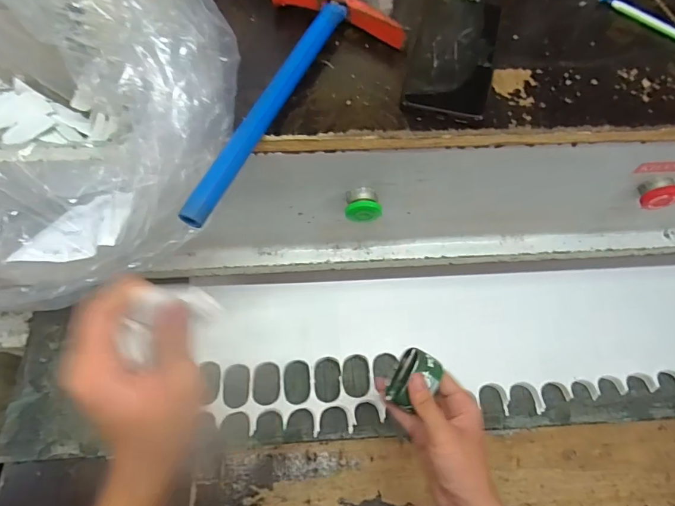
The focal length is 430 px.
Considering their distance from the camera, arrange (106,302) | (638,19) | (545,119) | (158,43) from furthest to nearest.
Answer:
(638,19)
(545,119)
(158,43)
(106,302)

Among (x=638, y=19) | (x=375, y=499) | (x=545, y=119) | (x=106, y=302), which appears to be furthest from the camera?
(x=375, y=499)

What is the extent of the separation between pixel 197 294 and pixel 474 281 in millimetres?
424

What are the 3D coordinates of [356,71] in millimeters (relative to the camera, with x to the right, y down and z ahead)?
(19, -175, 413)

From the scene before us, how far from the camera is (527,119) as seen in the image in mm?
374

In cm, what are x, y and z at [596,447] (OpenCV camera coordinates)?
(34.0, 25.5, 55.2)

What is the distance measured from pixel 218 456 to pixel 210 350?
0.435ft

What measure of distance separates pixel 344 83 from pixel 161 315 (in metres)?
0.265

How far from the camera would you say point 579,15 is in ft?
1.457

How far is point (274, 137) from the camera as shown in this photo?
377 mm

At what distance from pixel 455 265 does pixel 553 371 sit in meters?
0.195

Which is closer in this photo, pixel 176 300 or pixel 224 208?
pixel 176 300

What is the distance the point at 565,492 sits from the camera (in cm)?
53.3

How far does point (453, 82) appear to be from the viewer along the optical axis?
549 mm

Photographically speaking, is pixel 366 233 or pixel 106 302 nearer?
pixel 106 302

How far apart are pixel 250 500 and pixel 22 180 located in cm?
43.2

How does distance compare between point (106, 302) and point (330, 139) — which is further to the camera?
point (330, 139)

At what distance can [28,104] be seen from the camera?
475 millimetres

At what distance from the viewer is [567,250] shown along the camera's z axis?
0.560 metres

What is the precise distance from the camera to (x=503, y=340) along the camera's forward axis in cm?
59.0

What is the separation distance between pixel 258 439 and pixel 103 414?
1.102 feet

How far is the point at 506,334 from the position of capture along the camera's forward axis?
591mm

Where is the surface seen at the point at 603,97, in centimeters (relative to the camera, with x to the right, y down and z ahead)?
(24.7, -14.4, 38.3)
